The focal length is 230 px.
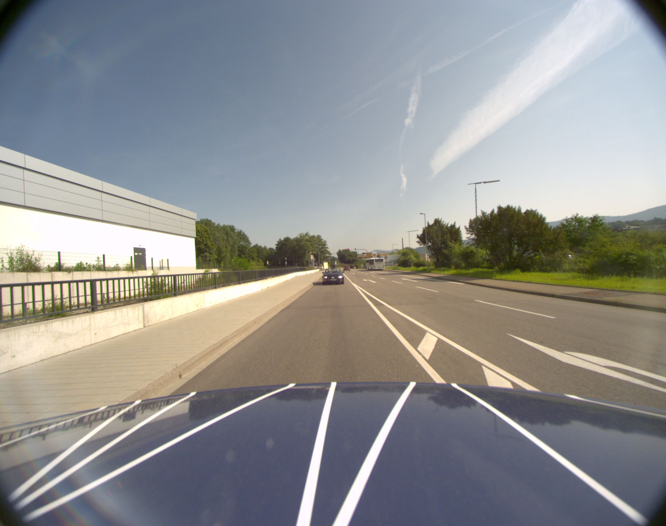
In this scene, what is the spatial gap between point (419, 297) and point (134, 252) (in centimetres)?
2329

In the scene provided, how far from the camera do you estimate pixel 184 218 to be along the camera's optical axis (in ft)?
86.7

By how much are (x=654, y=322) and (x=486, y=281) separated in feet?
36.8

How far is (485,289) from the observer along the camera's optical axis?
13999mm

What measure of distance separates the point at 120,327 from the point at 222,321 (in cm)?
229

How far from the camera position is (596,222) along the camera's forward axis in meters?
32.8

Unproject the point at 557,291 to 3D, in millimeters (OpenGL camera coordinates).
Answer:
(10273, -1183, -10758)

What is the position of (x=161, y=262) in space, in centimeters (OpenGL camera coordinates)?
(-1707, 34, -2308)

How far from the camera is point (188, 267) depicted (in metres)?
26.9

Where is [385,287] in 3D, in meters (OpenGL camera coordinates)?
(3.61, -1.56, -16.51)

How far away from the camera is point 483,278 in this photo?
18064 millimetres

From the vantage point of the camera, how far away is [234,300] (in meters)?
11.1

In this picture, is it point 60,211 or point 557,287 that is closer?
point 557,287

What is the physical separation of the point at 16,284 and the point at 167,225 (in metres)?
14.2

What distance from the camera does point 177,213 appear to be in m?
25.3

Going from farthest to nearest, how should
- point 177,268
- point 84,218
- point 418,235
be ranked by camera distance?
point 418,235
point 177,268
point 84,218

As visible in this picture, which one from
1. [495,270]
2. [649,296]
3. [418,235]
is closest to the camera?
[649,296]

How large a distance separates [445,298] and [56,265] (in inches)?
905

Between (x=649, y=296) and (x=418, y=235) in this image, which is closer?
(x=649, y=296)

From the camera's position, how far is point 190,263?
27266 mm

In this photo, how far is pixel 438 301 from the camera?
10031 millimetres

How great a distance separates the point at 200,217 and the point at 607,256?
3553 centimetres
